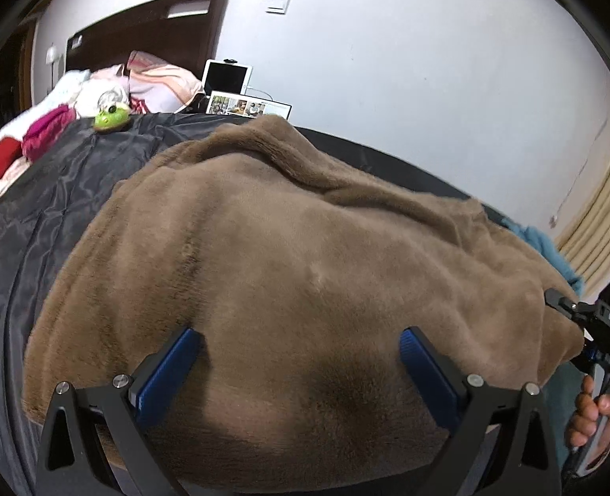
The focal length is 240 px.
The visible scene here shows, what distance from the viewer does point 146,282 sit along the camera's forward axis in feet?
0.342

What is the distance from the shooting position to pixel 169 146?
0.871 ft

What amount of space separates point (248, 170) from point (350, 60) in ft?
2.767

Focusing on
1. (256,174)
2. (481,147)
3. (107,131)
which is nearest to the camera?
(256,174)

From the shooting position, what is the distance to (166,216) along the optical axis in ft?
0.414

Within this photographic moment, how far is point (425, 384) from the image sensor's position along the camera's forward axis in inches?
3.10

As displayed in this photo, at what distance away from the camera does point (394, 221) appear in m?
0.223

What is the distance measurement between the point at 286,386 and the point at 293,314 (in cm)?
3.5

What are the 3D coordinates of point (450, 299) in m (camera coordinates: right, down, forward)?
(0.105, 0.036, 0.151)

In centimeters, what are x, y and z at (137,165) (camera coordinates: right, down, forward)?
(-19.5, -10.0, 22.6)

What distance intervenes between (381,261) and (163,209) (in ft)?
0.455

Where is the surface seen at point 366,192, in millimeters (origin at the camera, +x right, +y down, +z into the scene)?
(57, -52, 218)

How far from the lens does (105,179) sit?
0.646ft

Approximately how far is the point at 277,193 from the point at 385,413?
15.3 cm

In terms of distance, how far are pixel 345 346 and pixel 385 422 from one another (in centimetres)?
4.5

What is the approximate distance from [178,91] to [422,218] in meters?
0.946

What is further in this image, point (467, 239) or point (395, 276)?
point (467, 239)

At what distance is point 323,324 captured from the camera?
4.43 inches

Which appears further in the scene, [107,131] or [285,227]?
[107,131]

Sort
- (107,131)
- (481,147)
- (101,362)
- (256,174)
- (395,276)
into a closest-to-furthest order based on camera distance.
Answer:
(101,362) < (395,276) < (256,174) < (107,131) < (481,147)

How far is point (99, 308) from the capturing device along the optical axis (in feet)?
0.293

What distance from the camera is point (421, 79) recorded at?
658 millimetres

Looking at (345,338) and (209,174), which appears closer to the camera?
(345,338)
